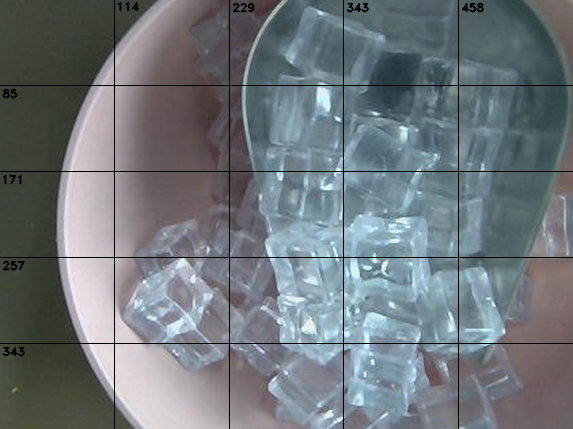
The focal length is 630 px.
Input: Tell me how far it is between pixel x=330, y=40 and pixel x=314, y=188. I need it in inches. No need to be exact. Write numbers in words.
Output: Two inches
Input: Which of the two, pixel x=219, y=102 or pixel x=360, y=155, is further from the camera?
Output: Pixel x=219, y=102
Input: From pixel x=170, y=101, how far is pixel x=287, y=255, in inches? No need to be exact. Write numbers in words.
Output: Three inches
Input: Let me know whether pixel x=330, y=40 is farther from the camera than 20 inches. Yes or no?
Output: No
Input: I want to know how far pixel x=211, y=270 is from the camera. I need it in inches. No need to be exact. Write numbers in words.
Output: Ten inches
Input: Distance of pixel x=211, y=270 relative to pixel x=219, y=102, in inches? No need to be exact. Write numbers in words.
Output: Three inches
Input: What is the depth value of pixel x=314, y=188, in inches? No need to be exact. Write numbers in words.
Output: Eight inches
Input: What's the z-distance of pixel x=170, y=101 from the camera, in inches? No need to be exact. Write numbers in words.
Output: Ten inches
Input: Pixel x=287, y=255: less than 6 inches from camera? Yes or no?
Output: No
